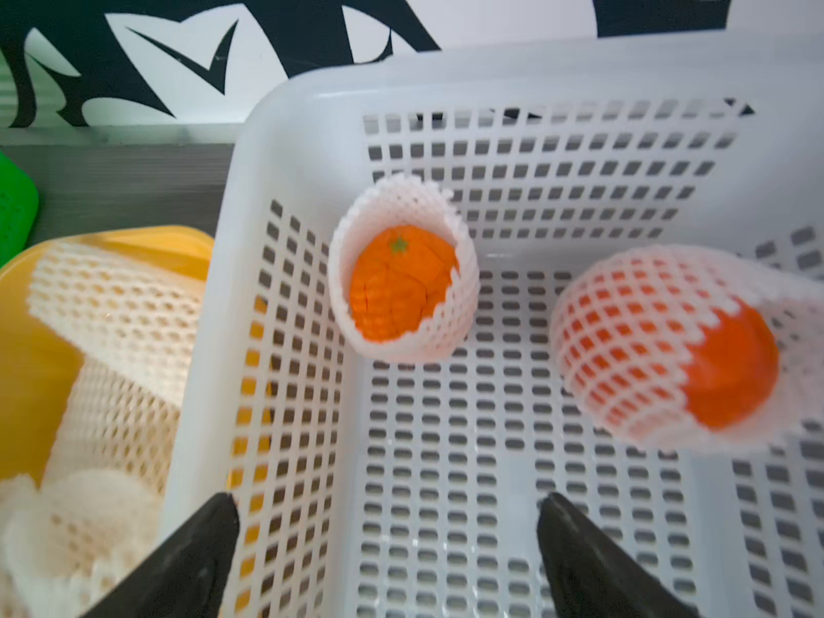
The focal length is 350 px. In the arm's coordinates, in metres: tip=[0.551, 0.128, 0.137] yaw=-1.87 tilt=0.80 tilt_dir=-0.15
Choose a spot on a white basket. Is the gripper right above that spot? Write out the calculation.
White basket: pixel (732, 142)
Going straight down, the gripper lands at: (422, 471)
Error right in the image ≈ 0.143 m
Error up in the image ≈ 0.132 m
Image right, in the arm's axes = (cos(yaw), sin(yaw)) = (cos(-1.87), sin(-1.87)) = (-0.295, -0.956)
Image up, in the arm's axes = (-sin(yaw), cos(yaw)) = (0.956, -0.295)
Move = error right * image right + error up * image up = 0.143 * (-0.295, -0.956) + 0.132 * (0.956, -0.295) = (0.084, -0.176) m
Target = tip + move = (0.551, 0.128) + (0.084, -0.176) = (0.635, -0.048) m
Length of the move = sqrt(0.084^2 + (-0.176)^2) = 0.195 m
Lined up (within 0.02 m)? 0.195 >= 0.02, so no
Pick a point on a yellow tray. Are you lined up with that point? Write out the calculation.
Yellow tray: pixel (14, 365)
Going straight down, the gripper lands at: (422, 471)
Error right in the image ≈ -0.239 m
Error up in the image ≈ 0.054 m
Image right, in the arm's axes = (cos(yaw), sin(yaw)) = (cos(-1.87), sin(-1.87)) = (-0.295, -0.956)
Image up, in the arm's axes = (-sin(yaw), cos(yaw)) = (0.956, -0.295)
Move = error right * image right + error up * image up = -0.239 * (-0.295, -0.956) + 0.054 * (0.956, -0.295) = (0.122, 0.213) m
Target = tip + move = (0.551, 0.128) + (0.122, 0.213) = (0.673, 0.341) m
Length of the move = sqrt(0.122^2 + 0.213^2) = 0.245 m
Lined up (within 0.02 m)? 0.245 >= 0.02, so no
